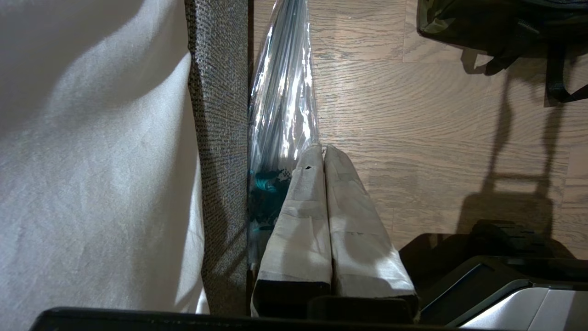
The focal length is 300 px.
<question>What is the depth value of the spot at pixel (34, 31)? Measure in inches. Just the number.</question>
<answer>3.6</answer>
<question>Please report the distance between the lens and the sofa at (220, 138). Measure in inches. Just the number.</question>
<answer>11.1</answer>
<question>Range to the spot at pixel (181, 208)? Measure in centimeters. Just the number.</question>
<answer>18.5</answer>
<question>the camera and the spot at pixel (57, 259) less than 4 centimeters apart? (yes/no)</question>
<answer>No</answer>
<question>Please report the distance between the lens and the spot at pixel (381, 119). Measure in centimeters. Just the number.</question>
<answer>54.2</answer>
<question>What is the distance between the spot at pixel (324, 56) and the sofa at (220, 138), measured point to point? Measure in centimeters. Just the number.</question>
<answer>32.7</answer>
